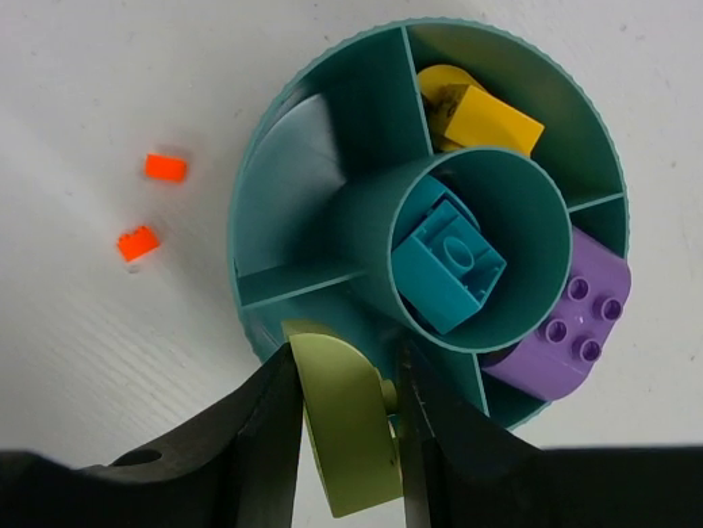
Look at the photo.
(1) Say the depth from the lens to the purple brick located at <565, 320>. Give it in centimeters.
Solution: 18.0
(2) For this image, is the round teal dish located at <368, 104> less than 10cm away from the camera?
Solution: nope
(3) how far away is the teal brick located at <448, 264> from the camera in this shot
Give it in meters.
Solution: 0.173
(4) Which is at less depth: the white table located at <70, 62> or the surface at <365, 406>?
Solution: surface at <365, 406>
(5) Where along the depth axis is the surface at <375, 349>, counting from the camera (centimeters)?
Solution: 19.3
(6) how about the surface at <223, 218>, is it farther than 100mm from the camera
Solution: yep
